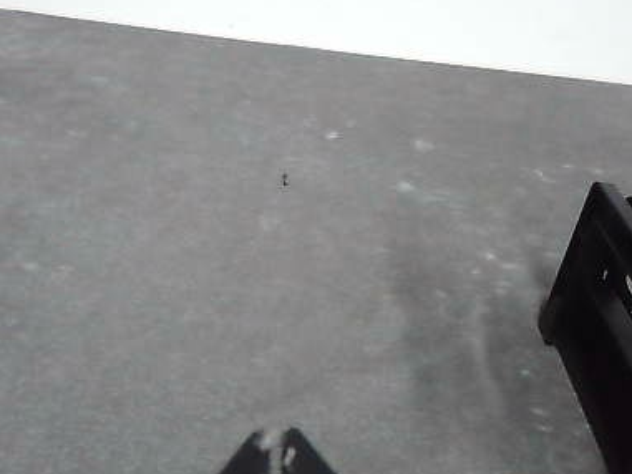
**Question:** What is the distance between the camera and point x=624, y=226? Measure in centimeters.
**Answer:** around 29.7 centimeters

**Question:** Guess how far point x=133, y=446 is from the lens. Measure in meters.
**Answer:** around 0.268 meters

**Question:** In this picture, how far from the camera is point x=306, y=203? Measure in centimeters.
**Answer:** around 44.9 centimeters

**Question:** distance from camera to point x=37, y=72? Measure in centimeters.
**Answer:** around 57.8 centimeters

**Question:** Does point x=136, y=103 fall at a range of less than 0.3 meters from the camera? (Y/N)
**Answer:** N

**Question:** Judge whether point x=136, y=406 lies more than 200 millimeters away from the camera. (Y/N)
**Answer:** Y

